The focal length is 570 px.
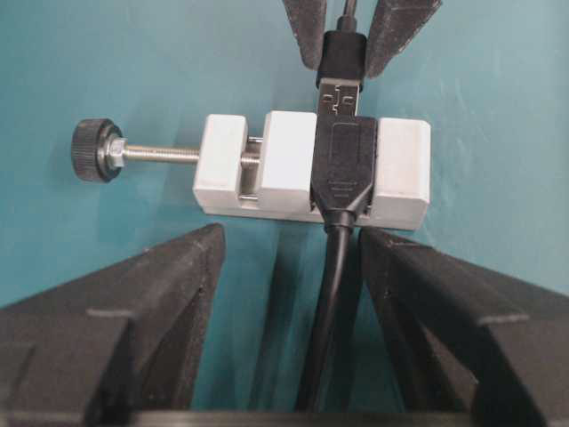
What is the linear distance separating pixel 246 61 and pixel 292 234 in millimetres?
69

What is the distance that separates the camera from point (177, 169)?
7.46 inches

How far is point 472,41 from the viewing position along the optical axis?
0.20 meters

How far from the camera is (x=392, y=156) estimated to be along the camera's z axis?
15.9 cm

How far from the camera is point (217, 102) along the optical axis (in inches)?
7.84

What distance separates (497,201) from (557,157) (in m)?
0.03

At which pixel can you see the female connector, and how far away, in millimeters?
[342,57], 168 millimeters

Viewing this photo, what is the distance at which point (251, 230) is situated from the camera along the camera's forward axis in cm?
17.9

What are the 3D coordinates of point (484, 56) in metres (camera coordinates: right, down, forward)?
(0.075, -0.055, 0.200)

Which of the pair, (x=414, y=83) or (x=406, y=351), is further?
(x=414, y=83)

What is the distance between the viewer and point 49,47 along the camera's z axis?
0.21 m

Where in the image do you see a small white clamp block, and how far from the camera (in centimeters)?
[293,165], 16.0 centimeters

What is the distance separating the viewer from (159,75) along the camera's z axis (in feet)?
0.67

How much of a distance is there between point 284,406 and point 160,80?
120 mm

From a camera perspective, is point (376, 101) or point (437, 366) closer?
point (437, 366)

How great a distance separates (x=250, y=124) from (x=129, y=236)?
5.6cm

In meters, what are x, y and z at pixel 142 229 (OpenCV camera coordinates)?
(-0.042, 0.006, 0.181)

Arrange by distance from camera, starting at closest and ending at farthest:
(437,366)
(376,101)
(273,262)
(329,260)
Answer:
(437,366)
(329,260)
(273,262)
(376,101)

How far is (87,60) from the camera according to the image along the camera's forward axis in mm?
210

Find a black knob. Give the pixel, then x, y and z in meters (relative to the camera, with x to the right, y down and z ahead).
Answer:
(90, 150), at (-0.054, -0.018, 0.165)
